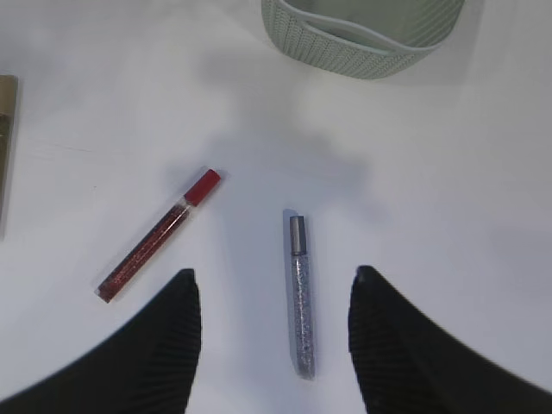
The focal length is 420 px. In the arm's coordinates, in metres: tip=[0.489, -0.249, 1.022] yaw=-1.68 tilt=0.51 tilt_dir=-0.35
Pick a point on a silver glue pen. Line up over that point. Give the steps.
Silver glue pen: pixel (299, 296)
Spot straight below the gripper: (230, 239)
Error right in the image ≈ 0.054 m
Error up in the image ≈ -0.046 m
Image right, in the arm's axes = (cos(yaw), sin(yaw)) = (cos(-1.68), sin(-1.68)) = (-0.109, -0.994)
Image up, in the arm's axes = (-sin(yaw), cos(yaw)) = (0.994, -0.109)
Move = error right * image right + error up * image up = 0.054 * (-0.109, -0.994) + (-0.046) * (0.994, -0.109) = (-0.052, -0.049) m
Target = tip + move = (0.489, -0.249) + (-0.052, -0.049) = (0.437, -0.298) m
Length of the move = sqrt((-0.052)^2 + (-0.049)^2) = 0.071 m
Lined up before moving (within 0.02 m)? 0.071 >= 0.02, so no
